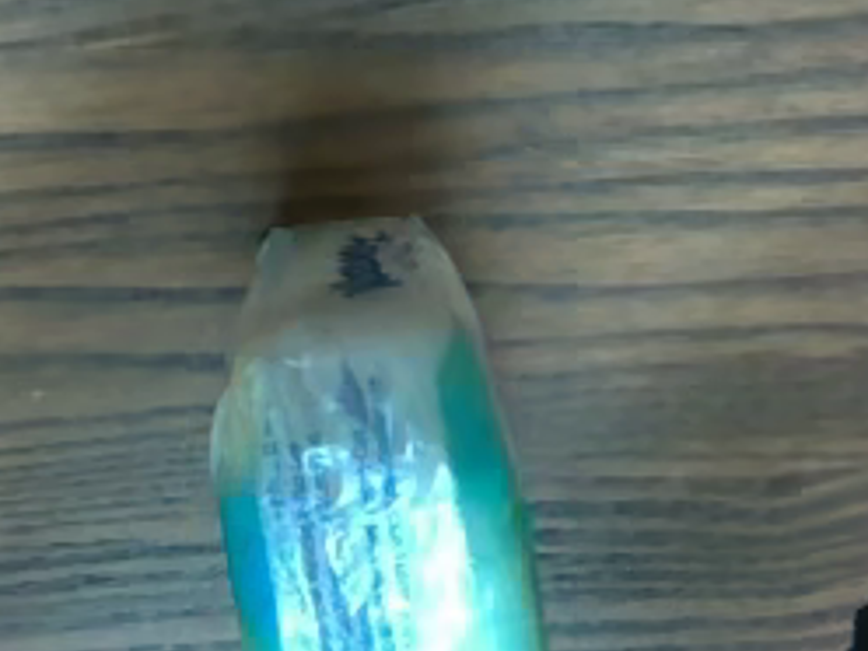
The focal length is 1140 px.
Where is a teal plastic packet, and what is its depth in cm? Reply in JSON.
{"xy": [365, 474], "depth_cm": 10.6}
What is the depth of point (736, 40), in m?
0.155
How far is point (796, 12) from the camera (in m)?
0.154
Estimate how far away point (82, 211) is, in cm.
15.9
